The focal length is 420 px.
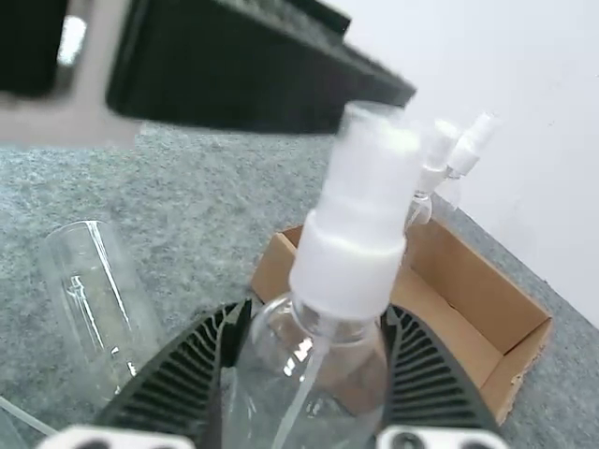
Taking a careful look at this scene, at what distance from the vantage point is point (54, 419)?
0.19 metres

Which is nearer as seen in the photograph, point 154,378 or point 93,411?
point 154,378

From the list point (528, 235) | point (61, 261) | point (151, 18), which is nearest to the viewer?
point (151, 18)

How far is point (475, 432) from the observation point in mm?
78

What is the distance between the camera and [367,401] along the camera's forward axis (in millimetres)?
109

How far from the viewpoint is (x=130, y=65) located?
0.198 feet

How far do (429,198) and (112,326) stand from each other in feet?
0.66

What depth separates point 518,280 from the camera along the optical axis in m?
0.43

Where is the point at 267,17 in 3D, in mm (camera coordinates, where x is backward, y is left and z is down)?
(-65, 6, -32)

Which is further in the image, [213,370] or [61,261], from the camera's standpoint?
[61,261]

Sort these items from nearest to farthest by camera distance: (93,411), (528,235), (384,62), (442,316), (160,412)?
(160,412) < (93,411) < (442,316) < (528,235) < (384,62)

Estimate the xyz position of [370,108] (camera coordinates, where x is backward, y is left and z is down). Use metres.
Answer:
(-0.088, -0.013, -0.025)

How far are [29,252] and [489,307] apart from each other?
32.0 centimetres

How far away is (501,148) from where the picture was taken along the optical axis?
17.77 inches

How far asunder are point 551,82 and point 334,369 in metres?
0.41

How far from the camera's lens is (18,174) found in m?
0.28

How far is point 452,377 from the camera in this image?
9.4 cm

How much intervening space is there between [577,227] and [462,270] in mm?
164

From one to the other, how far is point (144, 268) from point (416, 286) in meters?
0.22

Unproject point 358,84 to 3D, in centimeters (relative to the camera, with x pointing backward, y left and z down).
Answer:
(-8.3, -1.0, -2.8)

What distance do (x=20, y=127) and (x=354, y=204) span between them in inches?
2.33

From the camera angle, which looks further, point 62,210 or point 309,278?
point 62,210

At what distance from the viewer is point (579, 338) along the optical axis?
39.8cm
